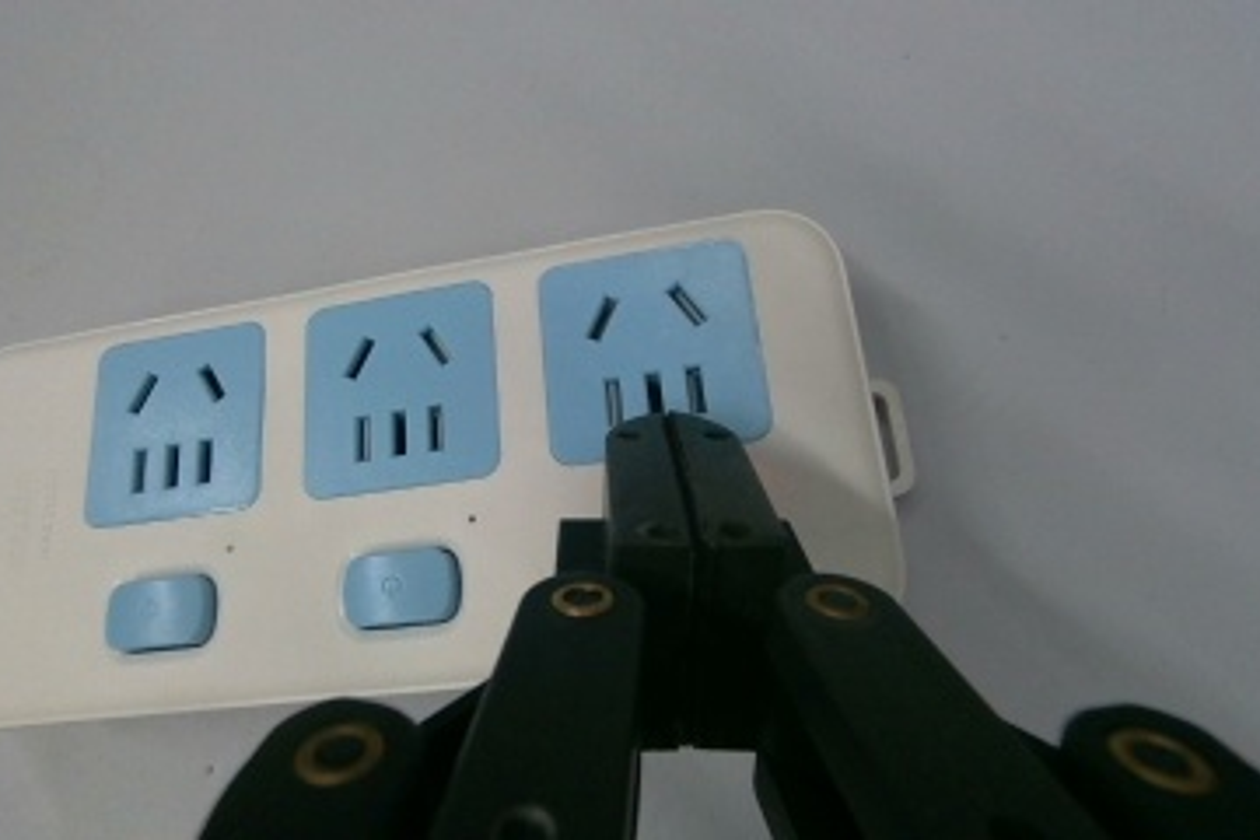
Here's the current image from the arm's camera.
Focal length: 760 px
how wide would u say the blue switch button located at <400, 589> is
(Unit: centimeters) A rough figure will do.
It measures about 1 centimeter.

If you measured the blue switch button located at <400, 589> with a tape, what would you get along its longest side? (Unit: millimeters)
Estimated 18 millimeters.

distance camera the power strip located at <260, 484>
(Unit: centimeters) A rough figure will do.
Somewhere near 13 centimeters.

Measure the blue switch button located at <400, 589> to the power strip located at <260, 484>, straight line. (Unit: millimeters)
That's roughly 32 millimeters.

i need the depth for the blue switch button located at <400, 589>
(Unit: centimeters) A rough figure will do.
Approximately 12 centimeters.

